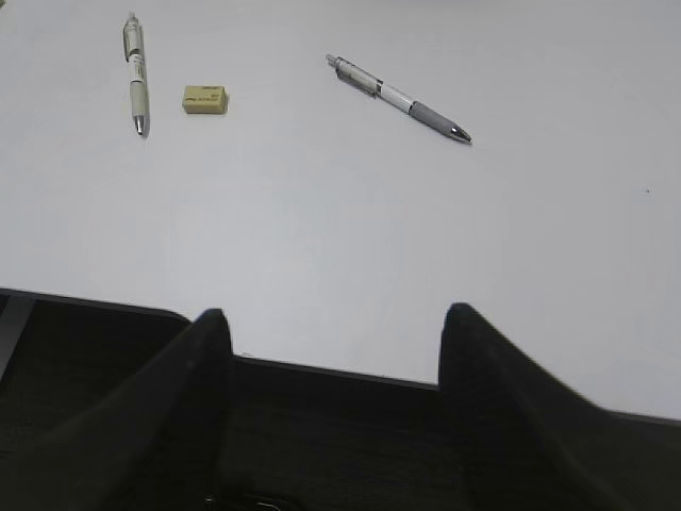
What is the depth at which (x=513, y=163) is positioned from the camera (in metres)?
0.393

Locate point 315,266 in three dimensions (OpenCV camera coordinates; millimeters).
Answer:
(-19, 21, 365)

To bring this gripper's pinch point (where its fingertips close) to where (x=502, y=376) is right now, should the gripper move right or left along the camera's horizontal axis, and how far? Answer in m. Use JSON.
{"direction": "right", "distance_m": 0.028}

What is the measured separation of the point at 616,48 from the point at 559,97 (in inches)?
2.93

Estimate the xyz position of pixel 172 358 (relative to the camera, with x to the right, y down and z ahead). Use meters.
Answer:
(-0.030, 0.022, 0.093)

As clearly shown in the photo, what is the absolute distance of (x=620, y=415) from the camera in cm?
30.9

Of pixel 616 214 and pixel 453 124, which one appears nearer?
pixel 616 214

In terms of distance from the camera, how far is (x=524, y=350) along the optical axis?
32.9 cm

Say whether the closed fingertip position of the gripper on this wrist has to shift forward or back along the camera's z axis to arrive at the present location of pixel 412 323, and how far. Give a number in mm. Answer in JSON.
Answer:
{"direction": "forward", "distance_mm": 220}

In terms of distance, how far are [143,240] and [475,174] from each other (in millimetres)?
250

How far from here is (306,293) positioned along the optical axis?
1.168 ft

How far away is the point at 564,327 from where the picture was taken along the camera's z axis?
33.4 centimetres

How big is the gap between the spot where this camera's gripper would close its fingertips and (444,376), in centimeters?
2.5

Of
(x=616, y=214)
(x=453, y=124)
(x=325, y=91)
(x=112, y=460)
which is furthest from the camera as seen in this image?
(x=325, y=91)

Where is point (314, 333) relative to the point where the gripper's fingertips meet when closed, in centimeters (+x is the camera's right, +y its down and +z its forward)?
(-1.7, 3.9, 22.2)

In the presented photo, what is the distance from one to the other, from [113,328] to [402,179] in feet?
3.022

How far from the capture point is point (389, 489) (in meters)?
0.952

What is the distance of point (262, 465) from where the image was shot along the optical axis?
97.9 centimetres

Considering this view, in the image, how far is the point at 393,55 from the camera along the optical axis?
0.452 meters

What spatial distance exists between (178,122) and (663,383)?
393mm

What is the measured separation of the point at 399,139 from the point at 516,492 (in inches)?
13.88

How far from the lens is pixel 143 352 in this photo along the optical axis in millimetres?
1082

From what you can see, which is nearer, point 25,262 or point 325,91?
point 25,262

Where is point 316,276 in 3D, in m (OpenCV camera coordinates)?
(-0.018, 0.028, 0.361)

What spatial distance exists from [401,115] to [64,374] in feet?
3.178

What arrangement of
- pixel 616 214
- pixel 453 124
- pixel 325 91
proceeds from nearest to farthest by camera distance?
pixel 616 214 → pixel 453 124 → pixel 325 91
